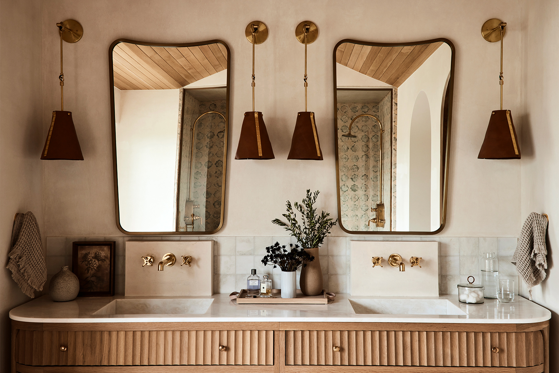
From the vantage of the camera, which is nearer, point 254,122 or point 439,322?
point 439,322

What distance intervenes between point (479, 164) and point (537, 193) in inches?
11.2

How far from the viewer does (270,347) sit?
5.19 feet

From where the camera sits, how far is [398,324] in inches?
61.8

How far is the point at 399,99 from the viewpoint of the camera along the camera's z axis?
193cm

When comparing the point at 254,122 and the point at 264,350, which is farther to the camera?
the point at 254,122

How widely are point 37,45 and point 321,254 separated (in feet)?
5.84

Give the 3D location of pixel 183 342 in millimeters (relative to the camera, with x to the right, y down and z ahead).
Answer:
(-393, 635, 1584)

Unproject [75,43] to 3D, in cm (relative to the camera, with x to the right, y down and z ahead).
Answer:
(-105, -74, 201)

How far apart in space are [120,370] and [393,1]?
215 cm

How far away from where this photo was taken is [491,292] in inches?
74.7

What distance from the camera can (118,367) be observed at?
158 cm

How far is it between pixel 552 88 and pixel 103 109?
2.13m

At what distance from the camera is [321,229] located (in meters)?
1.90

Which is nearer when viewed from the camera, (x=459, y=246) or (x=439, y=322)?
(x=439, y=322)

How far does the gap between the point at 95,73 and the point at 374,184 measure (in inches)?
60.7

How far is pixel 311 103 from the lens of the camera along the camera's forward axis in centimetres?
201

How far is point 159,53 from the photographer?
1996mm

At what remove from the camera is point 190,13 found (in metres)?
2.02

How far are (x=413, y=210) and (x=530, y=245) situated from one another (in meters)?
0.53

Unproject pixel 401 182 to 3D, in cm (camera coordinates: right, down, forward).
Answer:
(61, -2, 193)
